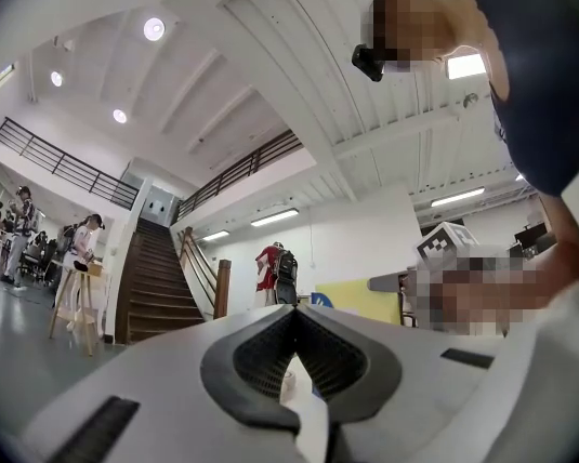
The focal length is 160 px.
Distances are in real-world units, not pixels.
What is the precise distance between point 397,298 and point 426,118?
227.9cm

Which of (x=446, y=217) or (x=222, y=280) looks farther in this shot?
(x=446, y=217)

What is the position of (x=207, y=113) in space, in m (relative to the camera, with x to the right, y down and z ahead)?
(-3.037, -4.273, 4.749)

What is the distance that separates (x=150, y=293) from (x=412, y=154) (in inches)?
190.25

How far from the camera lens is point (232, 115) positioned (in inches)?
192.74

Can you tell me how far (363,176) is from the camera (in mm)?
2579

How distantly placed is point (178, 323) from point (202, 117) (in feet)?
21.364

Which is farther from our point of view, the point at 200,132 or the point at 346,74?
the point at 200,132

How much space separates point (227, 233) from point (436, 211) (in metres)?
5.278

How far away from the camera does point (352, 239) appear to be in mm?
2810

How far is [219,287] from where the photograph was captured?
2.449 meters

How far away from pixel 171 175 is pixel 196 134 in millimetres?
2036

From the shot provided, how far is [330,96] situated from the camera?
1383 millimetres

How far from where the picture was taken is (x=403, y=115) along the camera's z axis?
4.726 feet

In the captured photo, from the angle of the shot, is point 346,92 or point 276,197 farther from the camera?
point 276,197

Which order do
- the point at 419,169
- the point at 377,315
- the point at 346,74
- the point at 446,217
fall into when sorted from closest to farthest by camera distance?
the point at 377,315
the point at 346,74
the point at 419,169
the point at 446,217

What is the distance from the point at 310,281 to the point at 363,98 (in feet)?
9.723

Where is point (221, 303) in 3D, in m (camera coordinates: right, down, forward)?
(-1.071, 1.139, 2.375)

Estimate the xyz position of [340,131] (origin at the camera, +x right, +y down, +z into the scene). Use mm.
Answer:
(640, -1265, 1794)

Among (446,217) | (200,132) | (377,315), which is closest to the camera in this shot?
(377,315)

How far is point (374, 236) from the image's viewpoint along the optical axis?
2586 millimetres

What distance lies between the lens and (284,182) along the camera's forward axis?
7.931 feet

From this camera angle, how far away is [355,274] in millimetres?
2601
